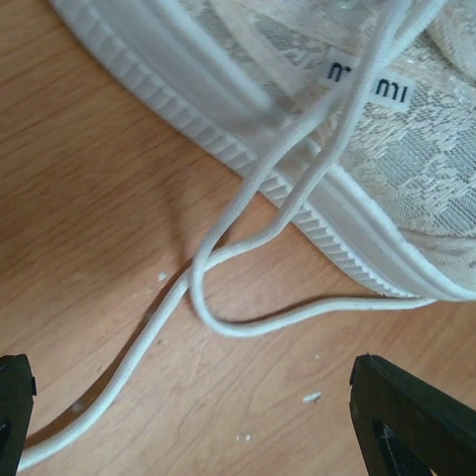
(1) For the fingers to point straight at the small printed tongue label, how much horizontal and vertical travel is needed?
A: right: 5 cm and down: 6 cm
B: right: 5 cm and up: 6 cm
C: left: 5 cm and down: 6 cm
D: left: 5 cm and up: 6 cm
Solution: B
(2) What's the left-right, up-down, front-back correction to get the jaws on the shoe at (358, 111)?
A: left: 4 cm, up: 6 cm and forward: 3 cm
B: left: 4 cm, down: 6 cm and forward: 3 cm
C: right: 4 cm, up: 6 cm and forward: 3 cm
D: right: 4 cm, down: 6 cm and forward: 3 cm
Solution: C
(3) Along the gripper's forward direction, how far do the fingertips have left to the small printed tongue label?
A: 4 cm
B: 2 cm
Solution: A
